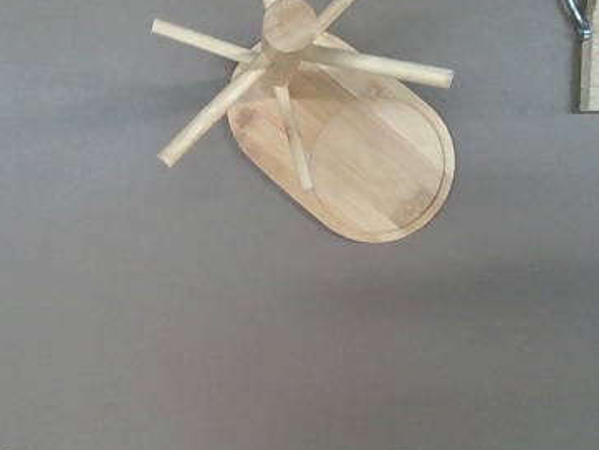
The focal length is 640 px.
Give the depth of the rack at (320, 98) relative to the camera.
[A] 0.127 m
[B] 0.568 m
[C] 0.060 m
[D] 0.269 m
B
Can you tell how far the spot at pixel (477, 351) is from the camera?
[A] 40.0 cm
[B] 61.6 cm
B
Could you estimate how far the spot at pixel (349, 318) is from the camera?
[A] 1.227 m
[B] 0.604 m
B
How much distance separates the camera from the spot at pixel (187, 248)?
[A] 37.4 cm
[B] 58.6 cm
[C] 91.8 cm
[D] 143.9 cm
B
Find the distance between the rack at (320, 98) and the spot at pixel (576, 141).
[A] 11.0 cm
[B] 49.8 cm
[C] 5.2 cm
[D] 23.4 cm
D
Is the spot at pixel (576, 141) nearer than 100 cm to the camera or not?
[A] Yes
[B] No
A
